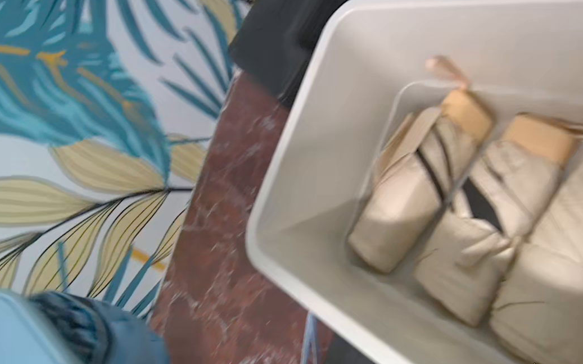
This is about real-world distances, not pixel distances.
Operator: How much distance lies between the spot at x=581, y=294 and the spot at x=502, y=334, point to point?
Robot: 57 mm
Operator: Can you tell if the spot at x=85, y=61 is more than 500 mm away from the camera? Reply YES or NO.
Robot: YES
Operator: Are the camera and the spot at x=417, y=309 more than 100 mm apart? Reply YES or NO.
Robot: YES
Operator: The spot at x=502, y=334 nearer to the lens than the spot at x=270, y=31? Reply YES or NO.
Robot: YES
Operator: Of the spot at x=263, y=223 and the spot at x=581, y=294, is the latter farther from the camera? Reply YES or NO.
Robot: NO
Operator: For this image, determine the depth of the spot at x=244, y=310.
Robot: 513 mm
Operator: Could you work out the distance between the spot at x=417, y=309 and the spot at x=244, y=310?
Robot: 274 mm
